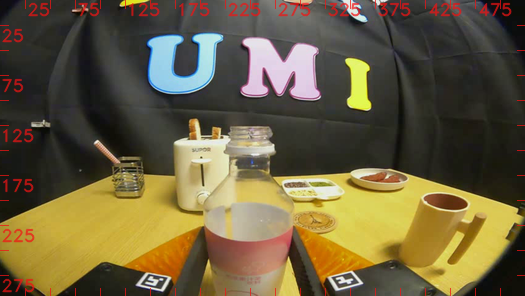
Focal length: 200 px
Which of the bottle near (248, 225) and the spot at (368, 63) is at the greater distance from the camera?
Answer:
the spot at (368, 63)
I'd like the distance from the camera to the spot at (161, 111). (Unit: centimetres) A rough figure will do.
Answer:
66 centimeters
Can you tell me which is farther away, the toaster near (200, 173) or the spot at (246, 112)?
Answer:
the spot at (246, 112)
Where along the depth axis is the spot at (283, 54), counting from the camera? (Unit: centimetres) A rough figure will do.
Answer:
77 centimeters
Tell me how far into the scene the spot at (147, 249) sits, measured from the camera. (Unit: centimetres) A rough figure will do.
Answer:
22 centimeters
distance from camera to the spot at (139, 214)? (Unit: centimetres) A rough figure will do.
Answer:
32 centimeters
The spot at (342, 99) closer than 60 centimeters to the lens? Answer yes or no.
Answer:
no
